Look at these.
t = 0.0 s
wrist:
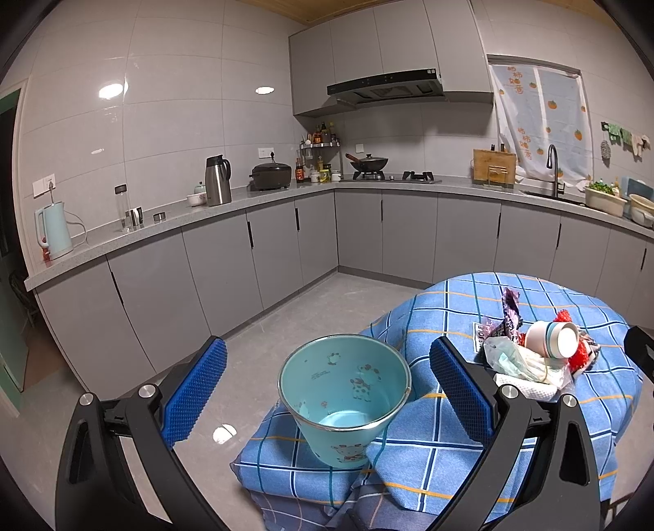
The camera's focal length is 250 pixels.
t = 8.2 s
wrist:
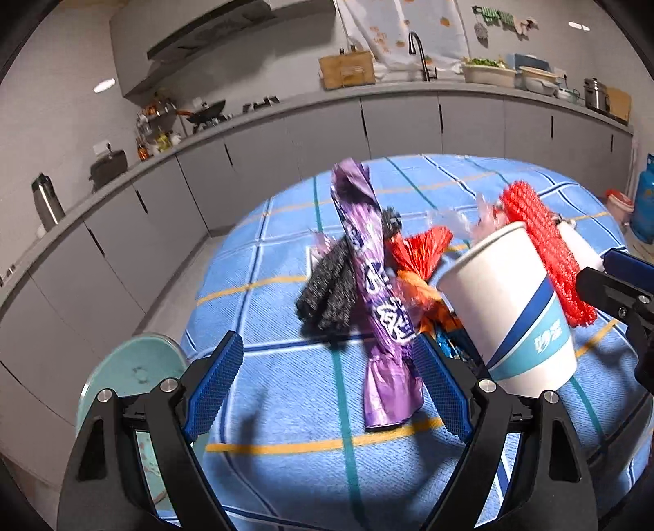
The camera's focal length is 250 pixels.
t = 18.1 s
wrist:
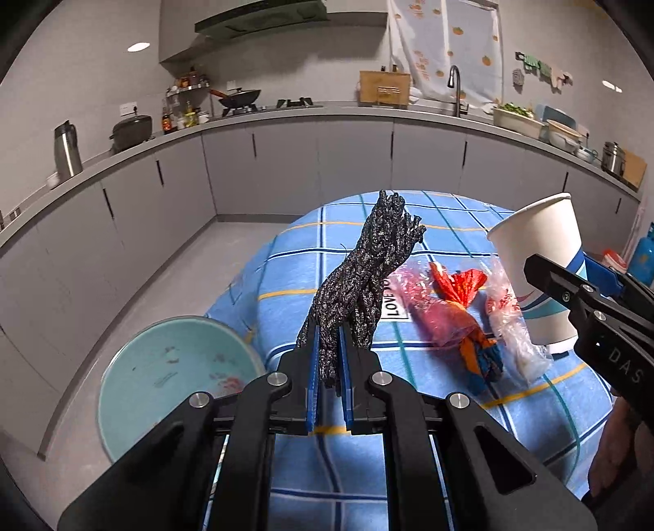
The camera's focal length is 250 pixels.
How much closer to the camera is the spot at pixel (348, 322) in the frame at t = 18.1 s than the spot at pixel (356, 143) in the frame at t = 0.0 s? 2.1 m
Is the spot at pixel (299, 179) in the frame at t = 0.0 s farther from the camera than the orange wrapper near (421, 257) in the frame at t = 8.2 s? yes
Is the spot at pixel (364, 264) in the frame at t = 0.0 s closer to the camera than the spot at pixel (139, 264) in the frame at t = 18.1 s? no
